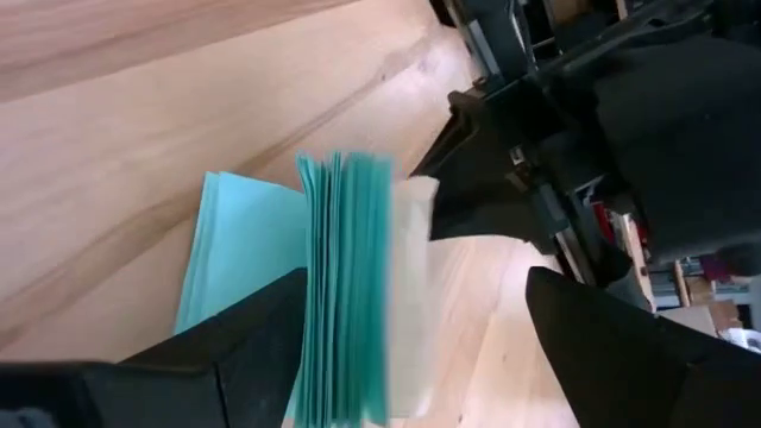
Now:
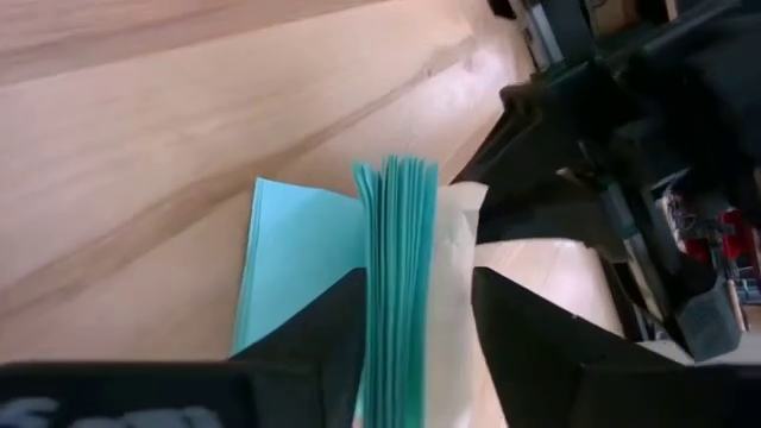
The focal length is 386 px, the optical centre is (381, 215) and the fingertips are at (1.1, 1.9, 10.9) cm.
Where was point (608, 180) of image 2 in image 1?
[541, 181]
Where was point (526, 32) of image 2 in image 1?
[466, 45]
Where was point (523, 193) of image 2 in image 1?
[464, 194]
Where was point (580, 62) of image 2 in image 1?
[512, 79]
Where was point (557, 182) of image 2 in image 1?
[494, 184]
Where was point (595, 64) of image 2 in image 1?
[524, 82]
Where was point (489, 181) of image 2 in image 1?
[440, 177]
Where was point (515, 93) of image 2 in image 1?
[457, 103]
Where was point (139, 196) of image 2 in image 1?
[83, 230]
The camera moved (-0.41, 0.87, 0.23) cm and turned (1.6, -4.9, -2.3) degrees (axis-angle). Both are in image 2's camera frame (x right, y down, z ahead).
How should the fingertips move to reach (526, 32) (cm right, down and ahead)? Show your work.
In image 1: (466, 45)
Lens distortion: small
Without the rotation = (466, 45) rotated by (-1.6, 4.9, 2.3) degrees = (507, 58)
Shift in y = 58 - 32 = 26 px
Pixels from centre = 58 - 215 = -157 px
Depth = (focal length * move down - pixels from centre * move ahead) / shift = (386 * 0.87 - (-157) * 0.23) / 26 = (335.82 - (-36.11)) / 26 = 371.93 / 26 = 14.3 cm
Right of the camera = (x - centre x) * depth / focal length = (526 - 381) * 14.3 / 386 = 5.4 cm
Down from the camera = (y - centre y) * depth / focal length = (32 - 215) * 14.3 / 386 = -6.8 cm
From the fingertips = (right, down, depth) - fingertips = (5.4, -6.8, 14.3) - (1.1, 1.9, 10.9) = (4.3, -8.7, 3.4) cm
Between the fingers? no
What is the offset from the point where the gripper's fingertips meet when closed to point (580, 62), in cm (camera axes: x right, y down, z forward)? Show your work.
In image 1: (512, 79)
Lens distortion: small
Without the rotation = (512, 79) rotated by (-1.6, 4.9, 2.3) degrees = (554, 93)
Shift in y = 93 - 62 = 31 px
Pixels from centre = 93 - 215 = -122 px
Depth = (focal length * move down - pixels from centre * move ahead) / shift = (386 * 0.87 - (-122) * 0.23) / 31 = (335.82 - (-28.06)) / 31 = 363.88 / 31 = 11.7 cm
Right of the camera = (x - centre x) * depth / focal length = (580 - 381) * 11.7 / 386 = 6.0 cm
Down from the camera = (y - centre y) * depth / focal length = (62 - 215) * 11.7 / 386 = -4.6 cm
From the fingertips = (right, down, depth) - fingertips = (6.0, -4.6, 11.7) - (1.1, 1.9, 10.9) = (4.9, -6.5, 0.8) cm
Between the fingers? no
